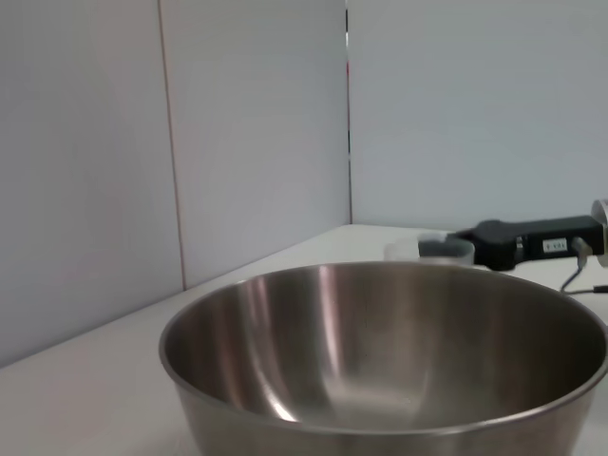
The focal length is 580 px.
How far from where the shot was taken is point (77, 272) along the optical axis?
0.542m

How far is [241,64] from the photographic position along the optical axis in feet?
2.332

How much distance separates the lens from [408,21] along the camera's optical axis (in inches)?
34.05

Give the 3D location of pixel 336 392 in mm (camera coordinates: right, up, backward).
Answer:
(26, -108, -386)

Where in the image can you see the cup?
(427, 249)

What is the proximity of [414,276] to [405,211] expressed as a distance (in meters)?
0.550

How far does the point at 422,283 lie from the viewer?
0.390 metres

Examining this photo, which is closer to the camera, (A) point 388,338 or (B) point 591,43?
(A) point 388,338

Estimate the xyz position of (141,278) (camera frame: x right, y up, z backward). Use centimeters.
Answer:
(-16.4, -5.1, -60.7)

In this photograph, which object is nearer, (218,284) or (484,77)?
(218,284)

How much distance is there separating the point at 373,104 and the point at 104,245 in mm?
521

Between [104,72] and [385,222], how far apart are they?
54.1 cm

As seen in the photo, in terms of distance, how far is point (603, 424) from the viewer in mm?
356

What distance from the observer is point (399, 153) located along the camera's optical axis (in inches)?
36.09

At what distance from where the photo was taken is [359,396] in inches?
15.16

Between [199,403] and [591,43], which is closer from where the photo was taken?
[199,403]

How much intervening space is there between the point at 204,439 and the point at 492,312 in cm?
19.4

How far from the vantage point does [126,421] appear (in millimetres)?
390
